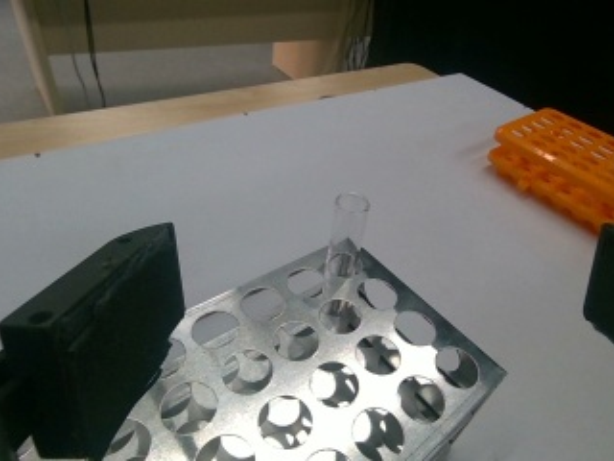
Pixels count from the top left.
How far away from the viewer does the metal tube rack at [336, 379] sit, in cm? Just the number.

16.1

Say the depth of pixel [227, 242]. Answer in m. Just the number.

0.311

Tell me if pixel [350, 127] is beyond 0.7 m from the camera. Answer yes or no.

no

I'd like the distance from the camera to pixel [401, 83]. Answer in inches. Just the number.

25.3

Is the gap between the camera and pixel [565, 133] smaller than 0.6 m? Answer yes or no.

yes

